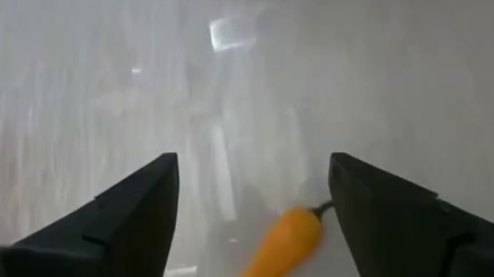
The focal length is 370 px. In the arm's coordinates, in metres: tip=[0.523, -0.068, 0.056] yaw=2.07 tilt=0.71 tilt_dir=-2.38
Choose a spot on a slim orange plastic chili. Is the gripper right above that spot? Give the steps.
Slim orange plastic chili: pixel (275, 257)
Going straight down, the gripper lands at: (273, 193)
Gap right in the image ≈ 0.000 m
Gap up in the image ≈ -0.024 m
Image right, in the arm's axes = (cos(yaw), sin(yaw)) = (cos(2.07), sin(2.07)) = (-0.479, 0.878)
Image up, in the arm's axes = (-sin(yaw), cos(yaw)) = (-0.878, -0.479)
Move = gap right × image right + gap up × image up = 0.000 × (-0.479, 0.878) + (-0.024) × (-0.878, -0.479) = (0.021, 0.011) m
New position = tip + move = (0.523, -0.068) + (0.021, 0.011) = (0.544, -0.057) m
Length of the move = √(0.021² + 0.011²) = 0.024 m
Lined up (within 0.02 m)? 0.024 ≥ 0.02, so no
